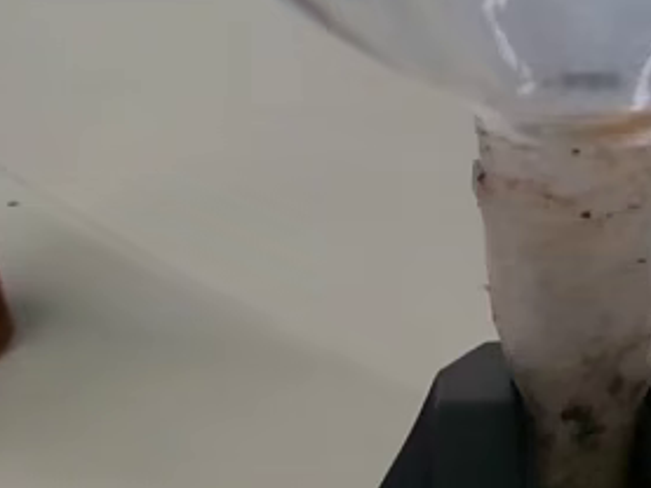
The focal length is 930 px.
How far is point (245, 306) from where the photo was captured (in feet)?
0.848

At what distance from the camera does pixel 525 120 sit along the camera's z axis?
0.219ft

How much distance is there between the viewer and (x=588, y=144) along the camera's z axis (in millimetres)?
65

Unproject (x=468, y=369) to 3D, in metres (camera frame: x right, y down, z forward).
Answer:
(0.013, 0.012, 0.083)

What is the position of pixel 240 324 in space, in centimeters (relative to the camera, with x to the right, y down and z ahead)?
(-2.2, 2.2, 25.1)

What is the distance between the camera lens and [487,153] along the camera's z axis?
7.1cm

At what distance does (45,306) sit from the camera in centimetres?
26.8

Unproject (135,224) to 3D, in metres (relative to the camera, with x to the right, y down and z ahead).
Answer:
(-0.058, -0.006, 0.301)

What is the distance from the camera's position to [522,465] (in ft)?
0.228

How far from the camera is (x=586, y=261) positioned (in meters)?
0.068

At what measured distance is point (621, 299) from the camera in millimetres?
70

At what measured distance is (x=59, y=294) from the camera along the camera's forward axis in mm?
272
